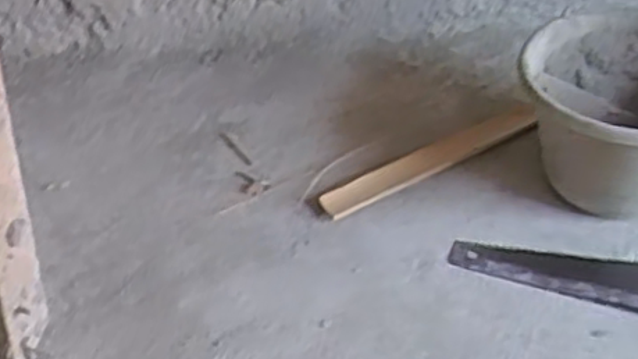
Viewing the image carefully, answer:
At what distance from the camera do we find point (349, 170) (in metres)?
1.037

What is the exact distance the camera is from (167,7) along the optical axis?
1168mm

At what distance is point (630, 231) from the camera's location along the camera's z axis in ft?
3.154

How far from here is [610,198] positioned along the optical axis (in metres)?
0.921

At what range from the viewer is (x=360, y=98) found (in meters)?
1.136

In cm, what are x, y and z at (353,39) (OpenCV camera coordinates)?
(4.8, -19.6, 120.3)

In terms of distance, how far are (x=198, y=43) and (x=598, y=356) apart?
669 mm

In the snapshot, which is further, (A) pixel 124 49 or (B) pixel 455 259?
(A) pixel 124 49

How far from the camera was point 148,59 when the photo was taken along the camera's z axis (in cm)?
117.6

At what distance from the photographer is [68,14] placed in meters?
1.156

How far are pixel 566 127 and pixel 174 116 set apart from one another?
513 millimetres

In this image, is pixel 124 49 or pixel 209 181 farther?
pixel 124 49

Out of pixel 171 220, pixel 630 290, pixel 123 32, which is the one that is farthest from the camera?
pixel 123 32

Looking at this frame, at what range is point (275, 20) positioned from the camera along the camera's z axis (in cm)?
118.3

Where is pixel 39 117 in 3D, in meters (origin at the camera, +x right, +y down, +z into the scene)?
(-0.361, -0.080, 1.106)

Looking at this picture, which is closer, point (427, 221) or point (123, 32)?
point (427, 221)

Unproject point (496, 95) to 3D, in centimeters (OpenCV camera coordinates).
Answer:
(23.6, -11.2, 114.6)

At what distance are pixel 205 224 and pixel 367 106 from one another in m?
0.274

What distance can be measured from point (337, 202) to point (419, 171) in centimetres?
11.0

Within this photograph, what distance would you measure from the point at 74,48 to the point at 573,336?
754 mm

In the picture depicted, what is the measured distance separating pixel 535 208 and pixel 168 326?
1.446 feet

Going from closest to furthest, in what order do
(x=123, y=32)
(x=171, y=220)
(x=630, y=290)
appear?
(x=630, y=290) → (x=171, y=220) → (x=123, y=32)

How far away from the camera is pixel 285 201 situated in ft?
3.359
